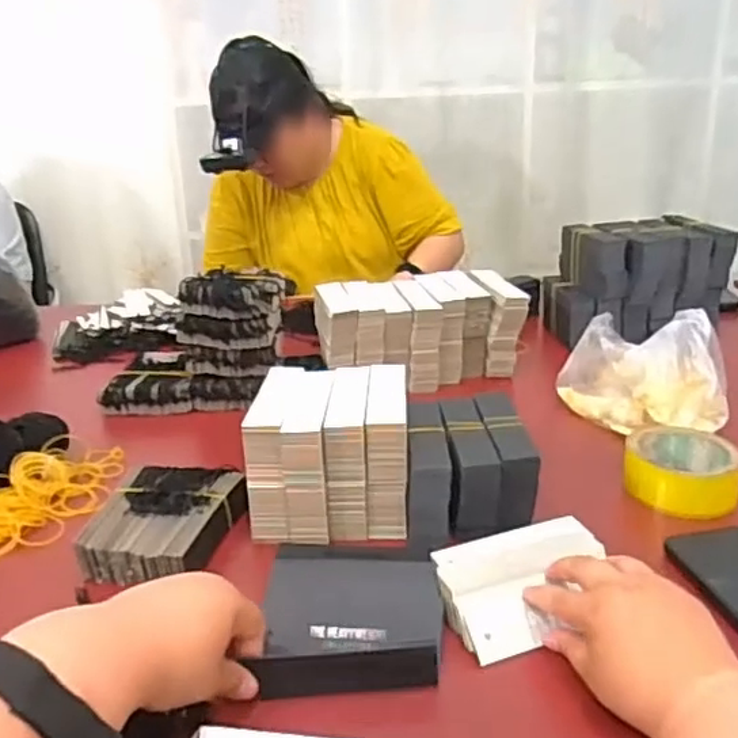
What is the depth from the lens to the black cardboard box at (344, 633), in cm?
53.4
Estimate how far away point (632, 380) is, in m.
0.76
